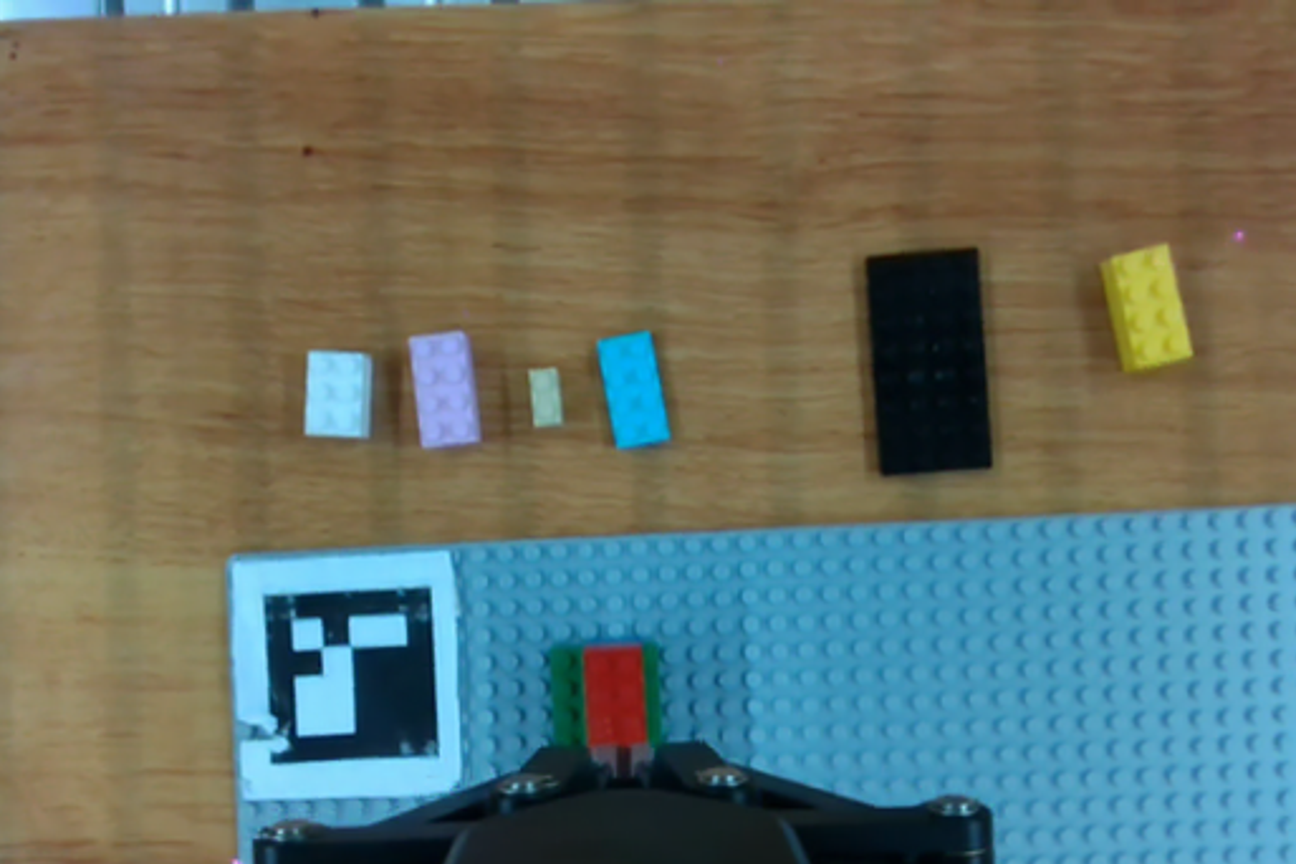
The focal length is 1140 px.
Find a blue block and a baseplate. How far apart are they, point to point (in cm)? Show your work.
Blue block: pixel (630, 370), depth ≈ 33.5 cm
Baseplate: pixel (1044, 665), depth ≈ 33.4 cm
Gap in the image plane ≈ 14.9 cm
Depth gap = 33.5 - 33.4 = 0.1 cm
Straight-line distance = sqrt(gap in the image plane^2 + depth gap^2) = sqrt(14.9^2 + 0.1^2) = 14.9 cm
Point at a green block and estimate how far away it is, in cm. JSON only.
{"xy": [562, 655], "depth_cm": 33.5}
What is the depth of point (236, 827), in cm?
34.5
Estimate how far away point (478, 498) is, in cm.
34.2
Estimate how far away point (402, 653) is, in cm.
34.0
